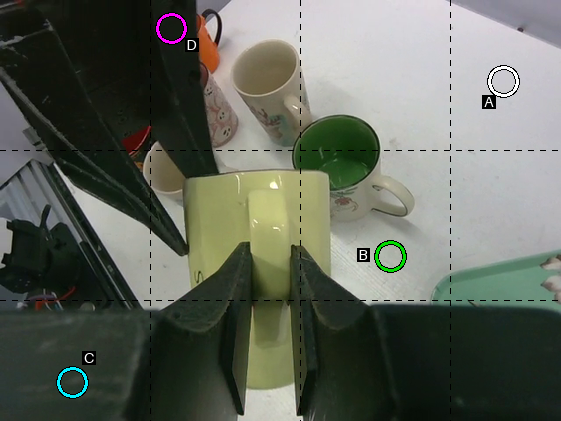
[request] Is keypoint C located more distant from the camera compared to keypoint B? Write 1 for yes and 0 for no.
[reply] 0
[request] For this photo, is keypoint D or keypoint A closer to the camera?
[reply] keypoint D
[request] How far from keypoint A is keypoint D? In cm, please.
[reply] 51.9
